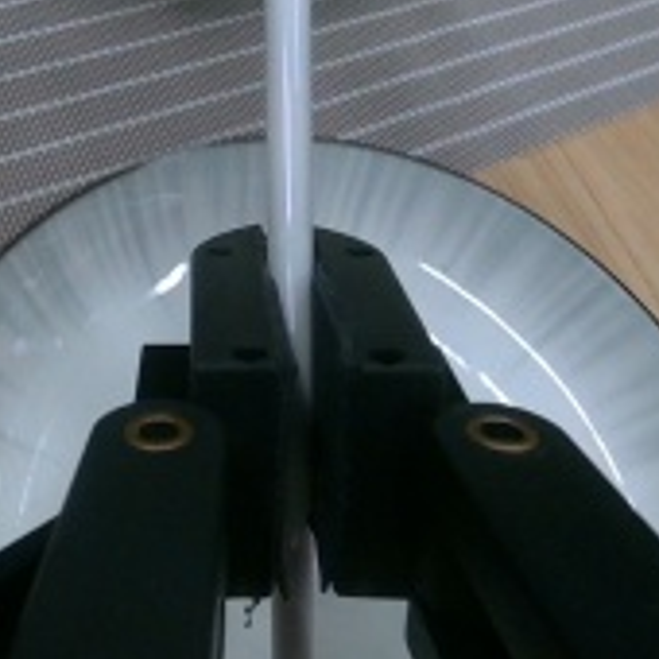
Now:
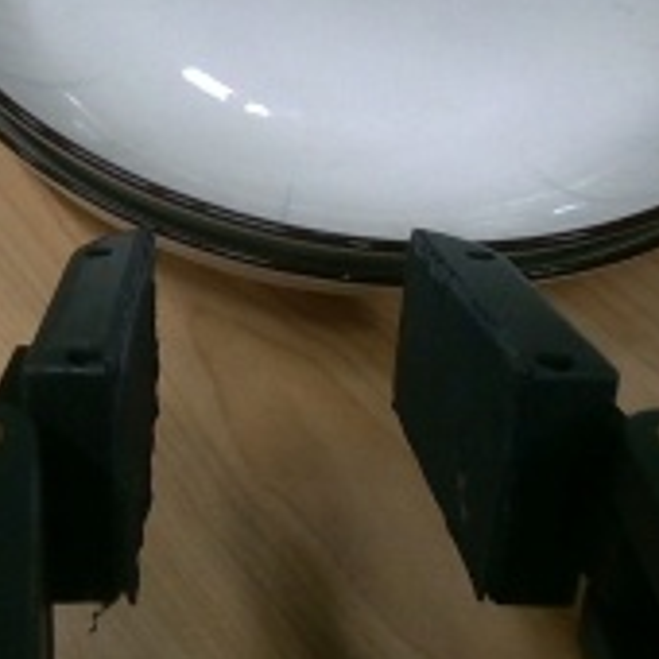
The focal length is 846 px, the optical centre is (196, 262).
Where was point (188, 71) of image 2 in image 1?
hidden
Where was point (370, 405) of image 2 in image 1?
out of view
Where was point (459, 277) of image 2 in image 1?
on the gripper
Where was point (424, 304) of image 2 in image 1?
on the gripper
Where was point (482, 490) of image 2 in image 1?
on the gripper
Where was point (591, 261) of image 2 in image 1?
out of view
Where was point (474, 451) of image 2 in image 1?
on the gripper
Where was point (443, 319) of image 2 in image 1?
on the gripper
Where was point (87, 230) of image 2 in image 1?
out of view
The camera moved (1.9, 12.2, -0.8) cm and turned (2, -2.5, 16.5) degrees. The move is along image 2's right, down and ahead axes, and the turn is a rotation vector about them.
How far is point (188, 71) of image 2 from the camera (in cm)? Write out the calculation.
Match in image 1: hidden, so can't triangulate
Depth by eye: about 17.3 cm
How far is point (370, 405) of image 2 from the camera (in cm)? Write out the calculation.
Match in image 1: out of view, so can't triangulate
Depth by eye: about 14.5 cm
